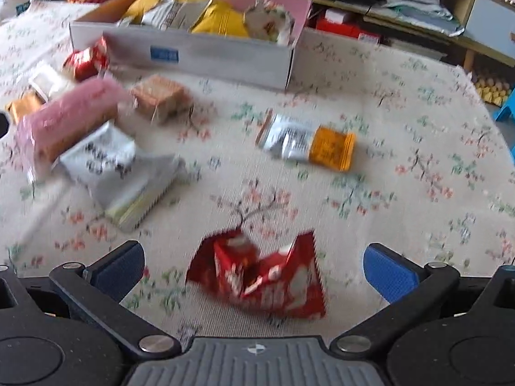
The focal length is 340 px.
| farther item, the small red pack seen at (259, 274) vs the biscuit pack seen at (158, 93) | The biscuit pack. |
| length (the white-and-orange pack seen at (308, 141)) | 0.08 m. |
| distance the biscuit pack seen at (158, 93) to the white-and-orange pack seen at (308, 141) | 0.12 m. |
